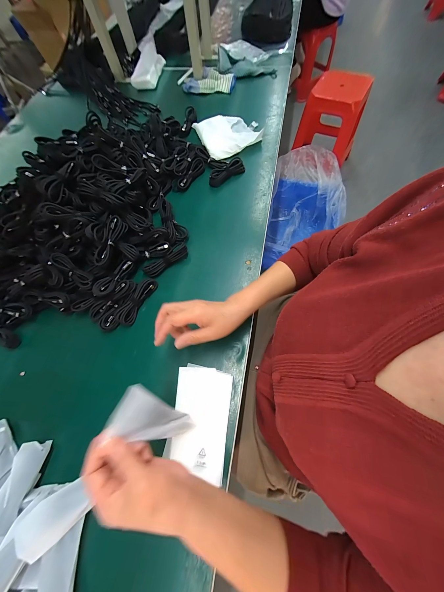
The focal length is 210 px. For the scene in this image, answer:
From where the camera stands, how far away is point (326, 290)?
0.810 feet

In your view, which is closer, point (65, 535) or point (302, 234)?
point (65, 535)

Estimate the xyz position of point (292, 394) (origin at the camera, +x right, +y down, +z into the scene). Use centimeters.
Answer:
(8.0, 11.2, 23.6)

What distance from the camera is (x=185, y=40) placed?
0.735 metres

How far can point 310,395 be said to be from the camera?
22.0cm

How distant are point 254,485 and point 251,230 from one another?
561 millimetres

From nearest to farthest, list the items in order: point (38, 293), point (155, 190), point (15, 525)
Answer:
1. point (15, 525)
2. point (38, 293)
3. point (155, 190)

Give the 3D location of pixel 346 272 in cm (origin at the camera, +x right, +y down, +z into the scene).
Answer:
(14.2, -2.7, 23.9)

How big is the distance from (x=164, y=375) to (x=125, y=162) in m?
0.543

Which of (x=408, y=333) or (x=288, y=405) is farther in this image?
(x=288, y=405)

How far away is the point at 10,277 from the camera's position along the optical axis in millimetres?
456

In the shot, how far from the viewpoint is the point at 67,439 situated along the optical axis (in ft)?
1.227

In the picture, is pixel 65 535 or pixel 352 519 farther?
pixel 65 535

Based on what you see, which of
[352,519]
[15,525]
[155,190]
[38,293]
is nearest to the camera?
[352,519]

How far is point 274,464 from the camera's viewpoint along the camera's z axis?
1.292ft

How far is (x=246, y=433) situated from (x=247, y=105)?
1.120 m

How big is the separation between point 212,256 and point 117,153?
1.140 feet

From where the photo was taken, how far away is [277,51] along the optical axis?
830 mm

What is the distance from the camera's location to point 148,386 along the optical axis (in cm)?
45.0

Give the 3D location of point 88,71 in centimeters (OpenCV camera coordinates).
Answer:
(-48.8, -82.5, 76.5)

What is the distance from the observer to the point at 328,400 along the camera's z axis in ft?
0.673

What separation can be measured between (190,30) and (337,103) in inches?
39.97

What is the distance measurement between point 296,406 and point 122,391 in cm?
36.6
